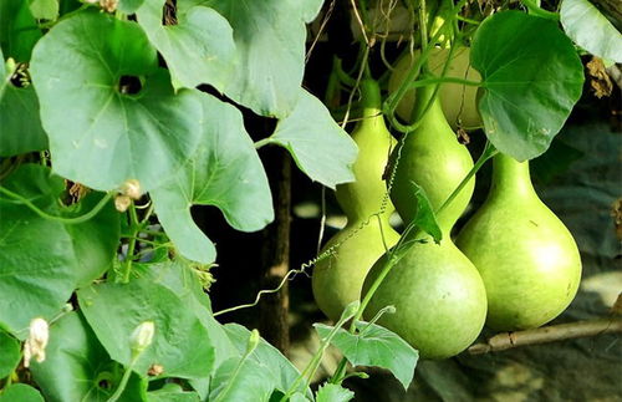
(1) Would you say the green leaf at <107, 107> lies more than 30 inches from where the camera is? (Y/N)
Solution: Y.
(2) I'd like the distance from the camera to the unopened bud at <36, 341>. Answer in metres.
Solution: 1.480 metres.
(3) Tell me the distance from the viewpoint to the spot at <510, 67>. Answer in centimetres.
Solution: 209.1 centimetres.
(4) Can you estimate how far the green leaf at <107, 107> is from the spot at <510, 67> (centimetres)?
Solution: 70.7 centimetres.
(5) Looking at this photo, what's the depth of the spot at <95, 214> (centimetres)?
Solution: 162.7 centimetres.
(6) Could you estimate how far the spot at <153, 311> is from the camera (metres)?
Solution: 1.672 metres.
